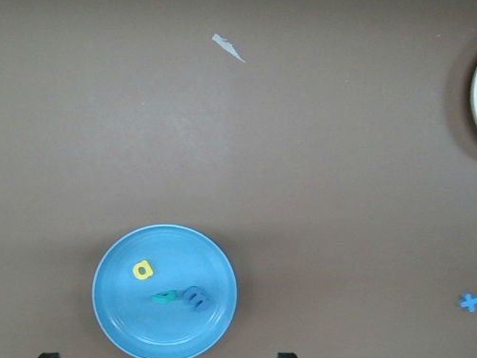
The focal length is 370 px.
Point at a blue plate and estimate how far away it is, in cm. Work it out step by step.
Pixel: (156, 332)
Edge pixels: (93, 293), (236, 293)
Apparent size = 236 - 93 = 143 px
Real size ≈ 19.7 cm
Distance from the camera = focal length * real size / apparent size = 370 * 19.7 / 143 = 51.0 cm
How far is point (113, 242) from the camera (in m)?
0.52
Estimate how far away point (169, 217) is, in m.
0.52
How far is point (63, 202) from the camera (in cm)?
51.3
